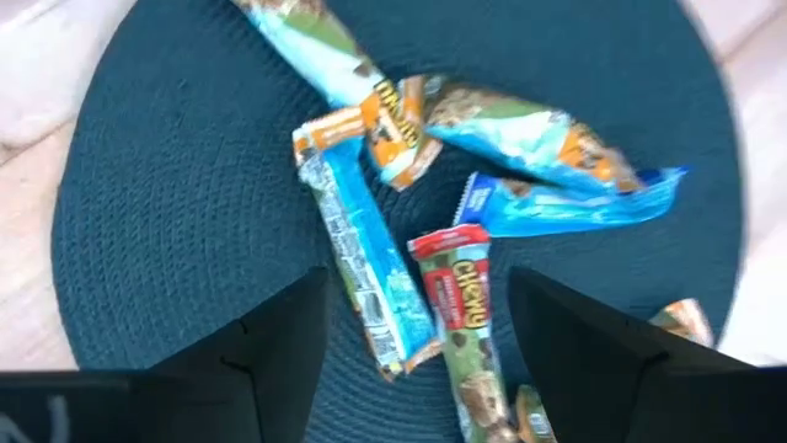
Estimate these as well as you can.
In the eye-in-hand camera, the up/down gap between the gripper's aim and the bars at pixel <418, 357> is 0.08 meters down.
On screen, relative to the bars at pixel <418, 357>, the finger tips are higher.
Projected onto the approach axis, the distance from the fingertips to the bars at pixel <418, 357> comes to 0.07 meters.
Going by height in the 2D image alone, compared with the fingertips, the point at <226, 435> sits lower.
